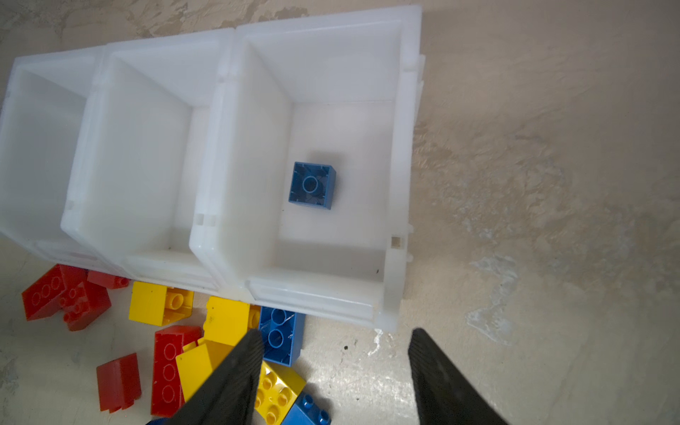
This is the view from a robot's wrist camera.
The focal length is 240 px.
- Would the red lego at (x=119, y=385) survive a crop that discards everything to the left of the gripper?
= no
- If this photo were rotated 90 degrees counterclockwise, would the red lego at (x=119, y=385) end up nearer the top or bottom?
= bottom
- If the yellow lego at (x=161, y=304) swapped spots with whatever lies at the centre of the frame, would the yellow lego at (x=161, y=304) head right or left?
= right
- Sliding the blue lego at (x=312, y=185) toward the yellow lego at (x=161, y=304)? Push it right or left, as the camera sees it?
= left
